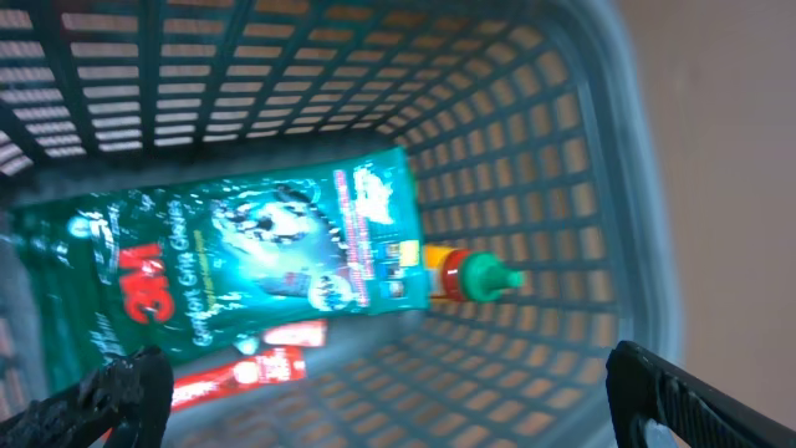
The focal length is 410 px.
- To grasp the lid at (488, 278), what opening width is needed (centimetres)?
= 4.9
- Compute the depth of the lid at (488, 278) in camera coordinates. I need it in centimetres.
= 31.5
